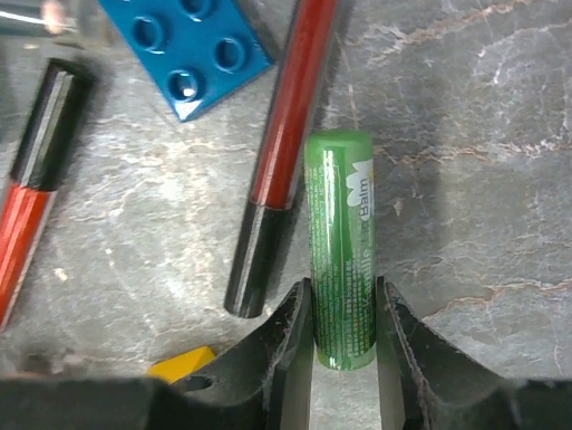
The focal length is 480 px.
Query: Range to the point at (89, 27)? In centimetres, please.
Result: roughly 14.5 centimetres
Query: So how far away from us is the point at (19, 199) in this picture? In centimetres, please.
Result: roughly 15.8 centimetres
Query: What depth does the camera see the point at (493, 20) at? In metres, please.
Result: roughly 0.132 metres
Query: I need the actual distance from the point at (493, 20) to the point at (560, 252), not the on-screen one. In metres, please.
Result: roughly 0.075 metres
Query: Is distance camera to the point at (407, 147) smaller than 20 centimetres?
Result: yes
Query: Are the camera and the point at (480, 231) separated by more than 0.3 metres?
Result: no
